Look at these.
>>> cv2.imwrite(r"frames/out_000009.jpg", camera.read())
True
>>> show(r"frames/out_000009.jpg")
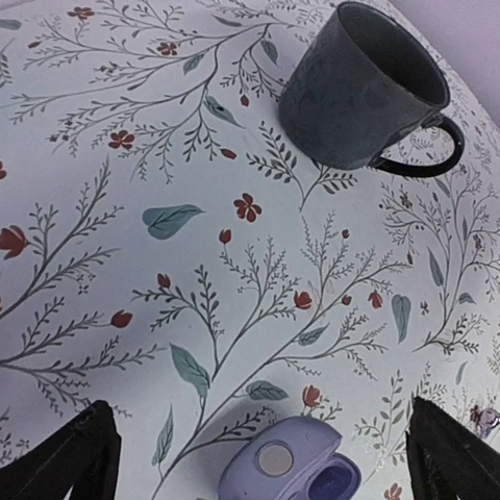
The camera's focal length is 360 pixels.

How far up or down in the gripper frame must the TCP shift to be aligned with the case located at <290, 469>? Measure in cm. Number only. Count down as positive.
5.2
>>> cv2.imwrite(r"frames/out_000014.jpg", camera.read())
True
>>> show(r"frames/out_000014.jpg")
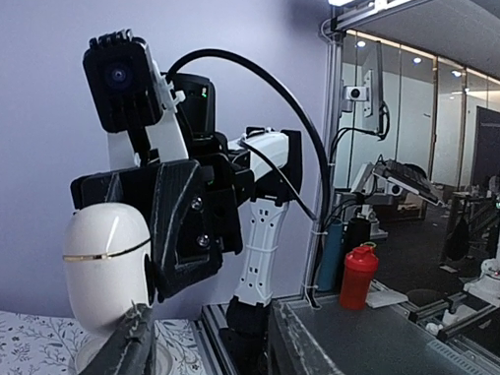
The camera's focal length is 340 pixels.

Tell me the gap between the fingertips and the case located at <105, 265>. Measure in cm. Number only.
3.6
